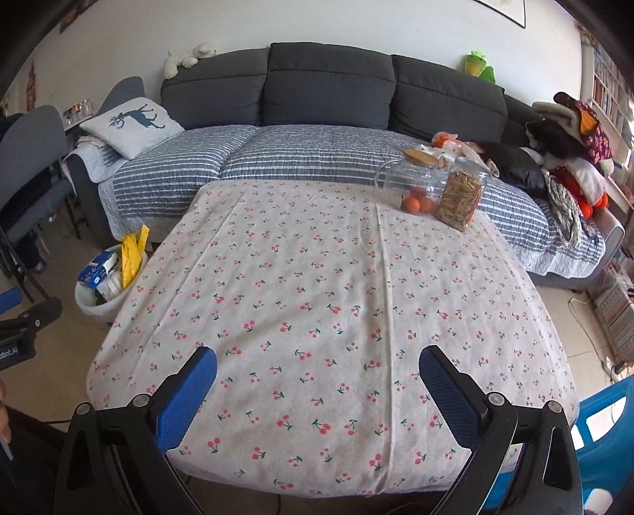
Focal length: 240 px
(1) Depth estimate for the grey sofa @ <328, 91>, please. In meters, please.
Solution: about 0.812 m
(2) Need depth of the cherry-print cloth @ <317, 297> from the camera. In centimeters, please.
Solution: about 33.0 cm
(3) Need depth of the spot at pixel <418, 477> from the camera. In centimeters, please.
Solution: about 16.4 cm
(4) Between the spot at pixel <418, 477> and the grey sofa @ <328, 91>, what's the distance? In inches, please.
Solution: about 46.5 in
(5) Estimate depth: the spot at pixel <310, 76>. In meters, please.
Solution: about 0.784 m
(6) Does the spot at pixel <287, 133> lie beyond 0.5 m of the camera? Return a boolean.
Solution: true
